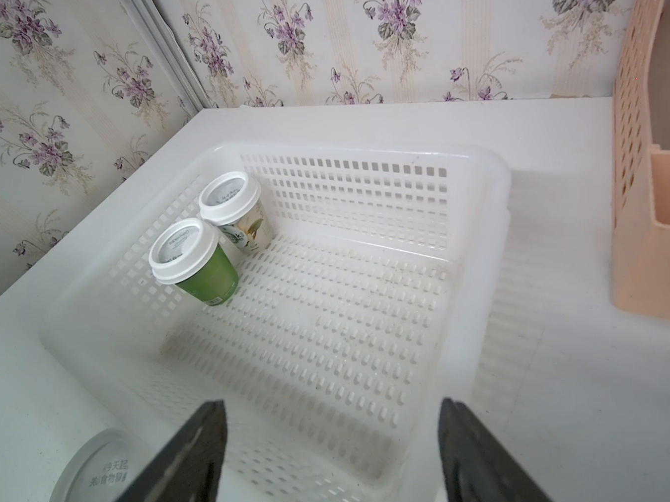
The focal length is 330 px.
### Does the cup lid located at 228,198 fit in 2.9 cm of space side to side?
no

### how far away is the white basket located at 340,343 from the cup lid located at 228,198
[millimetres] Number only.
197

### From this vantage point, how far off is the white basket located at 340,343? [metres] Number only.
0.308

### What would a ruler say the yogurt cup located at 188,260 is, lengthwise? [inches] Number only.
3.8

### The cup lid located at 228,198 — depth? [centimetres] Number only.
38.5

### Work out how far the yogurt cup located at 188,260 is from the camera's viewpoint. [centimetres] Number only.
33.4

